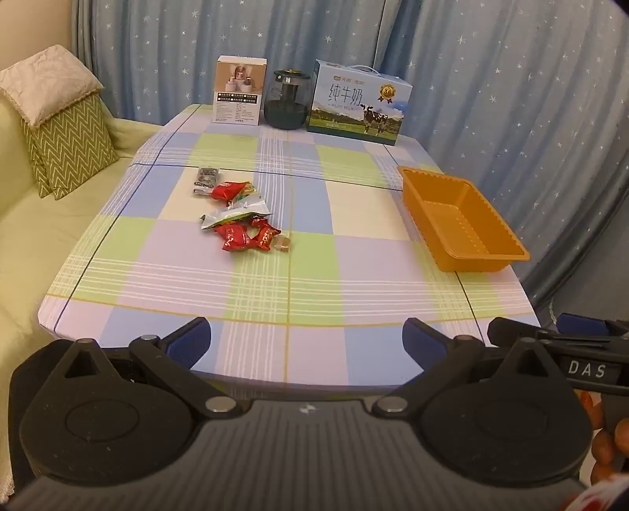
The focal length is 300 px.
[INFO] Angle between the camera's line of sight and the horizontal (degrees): 44
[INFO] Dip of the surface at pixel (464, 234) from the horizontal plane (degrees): 2
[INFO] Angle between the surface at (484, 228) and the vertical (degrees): 15
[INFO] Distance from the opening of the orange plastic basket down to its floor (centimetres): 7
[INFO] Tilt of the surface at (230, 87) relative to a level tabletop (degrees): 88
